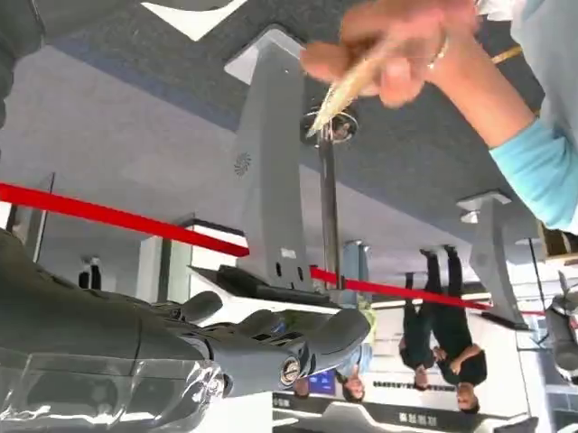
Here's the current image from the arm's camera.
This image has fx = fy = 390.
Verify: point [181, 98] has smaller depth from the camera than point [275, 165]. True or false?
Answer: False
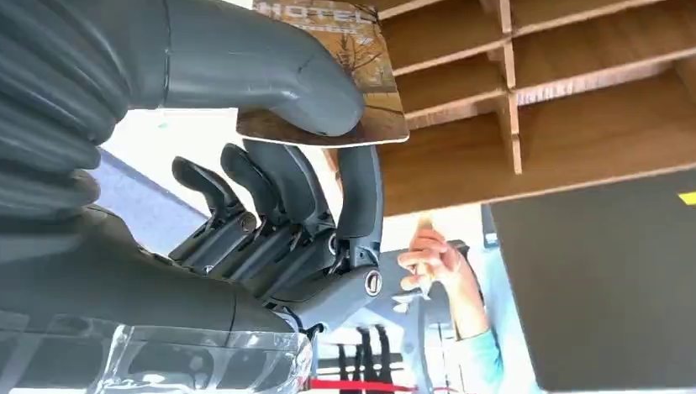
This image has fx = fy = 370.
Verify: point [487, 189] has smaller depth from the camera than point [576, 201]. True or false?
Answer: True
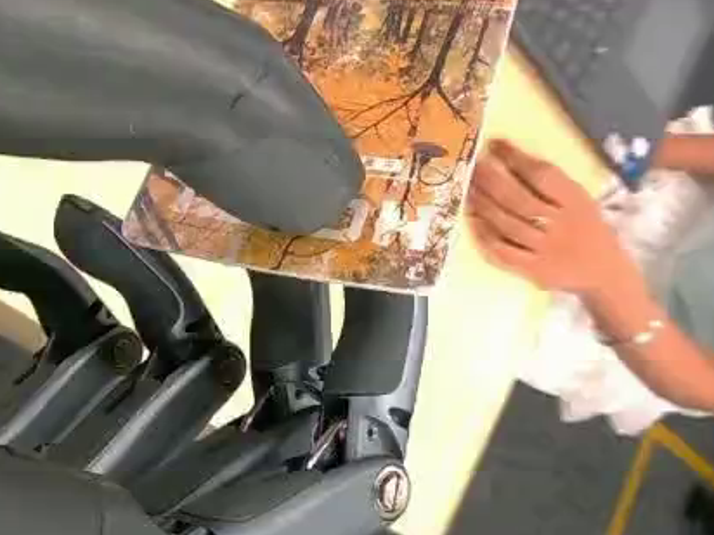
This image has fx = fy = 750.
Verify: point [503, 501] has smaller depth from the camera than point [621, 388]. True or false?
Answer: False
